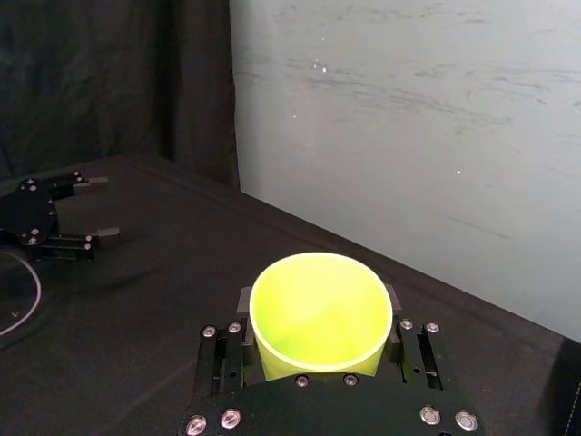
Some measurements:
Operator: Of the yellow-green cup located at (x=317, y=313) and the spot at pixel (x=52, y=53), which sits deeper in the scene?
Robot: The spot at pixel (x=52, y=53), I'd say.
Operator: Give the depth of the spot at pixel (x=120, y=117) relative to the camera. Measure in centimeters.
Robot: About 75.7 centimeters.
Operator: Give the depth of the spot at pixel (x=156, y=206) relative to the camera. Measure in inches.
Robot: It's about 22.8 inches away.
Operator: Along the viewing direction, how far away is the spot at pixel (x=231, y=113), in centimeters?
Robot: Looks like 82.5 centimeters.
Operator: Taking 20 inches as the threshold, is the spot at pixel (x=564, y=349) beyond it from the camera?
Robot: nope
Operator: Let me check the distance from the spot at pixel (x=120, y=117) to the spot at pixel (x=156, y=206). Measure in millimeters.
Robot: 304 millimeters
